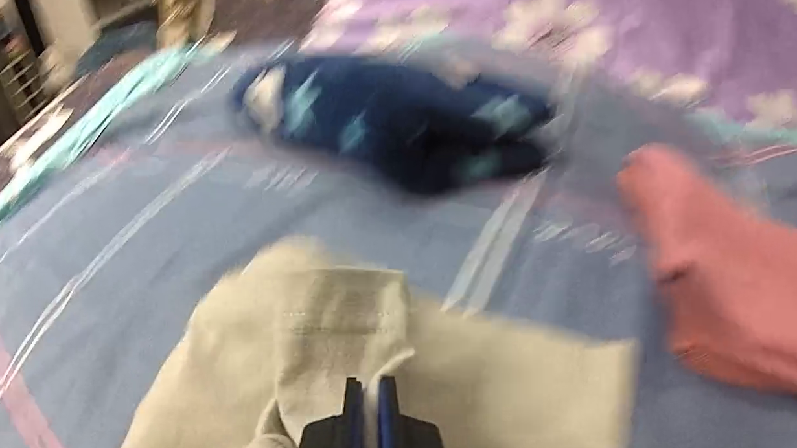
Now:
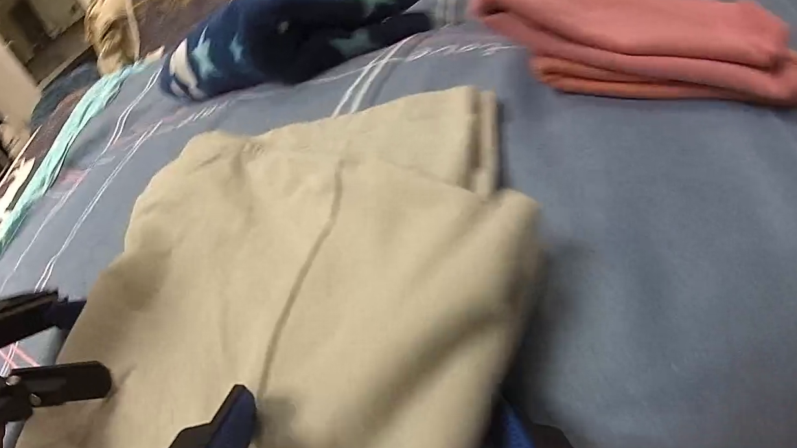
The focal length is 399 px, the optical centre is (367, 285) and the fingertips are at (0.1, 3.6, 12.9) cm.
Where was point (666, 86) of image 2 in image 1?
[767, 380]
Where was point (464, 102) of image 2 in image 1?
[615, 373]
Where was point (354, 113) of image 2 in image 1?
[490, 313]
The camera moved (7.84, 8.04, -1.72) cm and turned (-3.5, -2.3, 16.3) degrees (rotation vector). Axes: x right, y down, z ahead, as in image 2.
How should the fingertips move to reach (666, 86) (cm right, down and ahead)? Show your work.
Match in image 1: (767, 380)
Lens distortion: too large to triangulate
Depth ≈ 13.8 cm
Right of the camera ≈ 14.9 cm
Down from the camera ≈ -10.0 cm
From the fingertips = (right, down, depth) − fingertips = (14.9, -10.0, 13.8) − (0.1, 3.6, 12.9) = (14.8, -13.6, 0.9) cm
Between the fingers? no
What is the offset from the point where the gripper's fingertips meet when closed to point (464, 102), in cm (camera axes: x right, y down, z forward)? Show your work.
Match in image 1: (615, 373)
Lens distortion: too large to triangulate
Depth ≈ 17.3 cm
Right of the camera ≈ 4.6 cm
Down from the camera ≈ -8.8 cm
From the fingertips = (right, down, depth) − fingertips = (4.6, -8.8, 17.3) − (0.1, 3.6, 12.9) = (4.5, -12.4, 4.4) cm
Between the fingers? no
